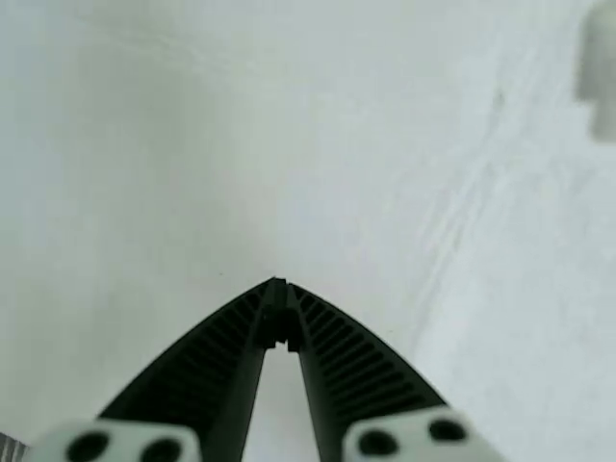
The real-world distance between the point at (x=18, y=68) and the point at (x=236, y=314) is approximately 11.6 inches.
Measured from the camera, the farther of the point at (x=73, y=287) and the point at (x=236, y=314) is the point at (x=73, y=287).
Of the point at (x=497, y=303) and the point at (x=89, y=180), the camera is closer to the point at (x=497, y=303).
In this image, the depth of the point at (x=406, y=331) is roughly 10.2 inches.
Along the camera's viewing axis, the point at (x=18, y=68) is 11.9 inches out.
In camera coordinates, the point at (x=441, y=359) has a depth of 10.1 inches.
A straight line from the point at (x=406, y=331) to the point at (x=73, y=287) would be 8.8 inches long.
